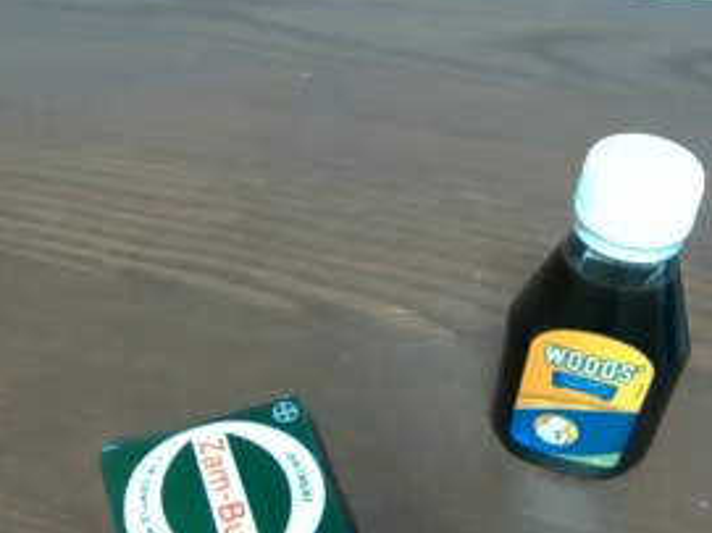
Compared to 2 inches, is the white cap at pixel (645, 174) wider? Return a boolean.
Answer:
False
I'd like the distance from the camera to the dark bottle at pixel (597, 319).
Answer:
9.3 inches
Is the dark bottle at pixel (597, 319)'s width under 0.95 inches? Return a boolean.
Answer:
False
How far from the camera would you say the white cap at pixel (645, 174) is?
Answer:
8.4 inches
